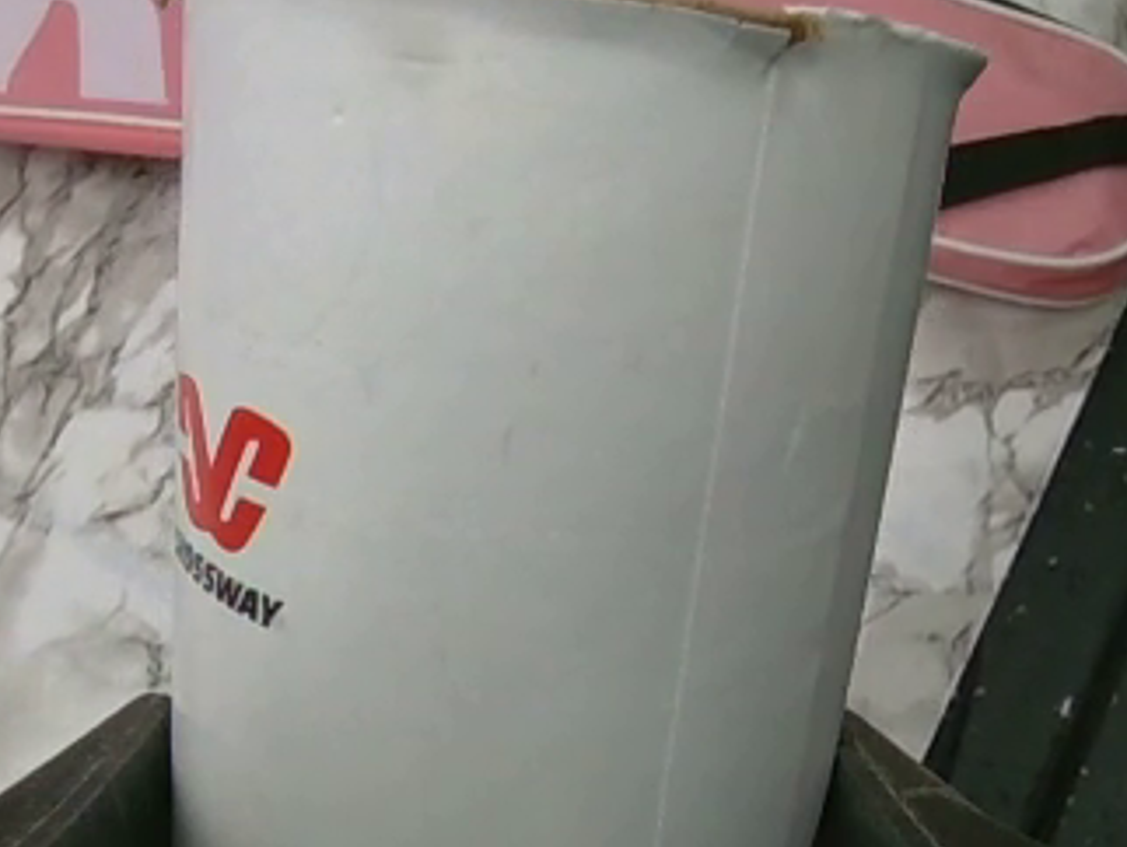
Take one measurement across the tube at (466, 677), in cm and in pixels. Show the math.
Real size ≈ 5.7 cm
Endpoints: (173, 671), (845, 687)
Apparent size = sqrt((845 - 173)^2 + (687 - 671)^2) = 672 px
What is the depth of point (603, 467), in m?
0.095
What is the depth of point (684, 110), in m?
0.086
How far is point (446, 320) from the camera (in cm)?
9.2
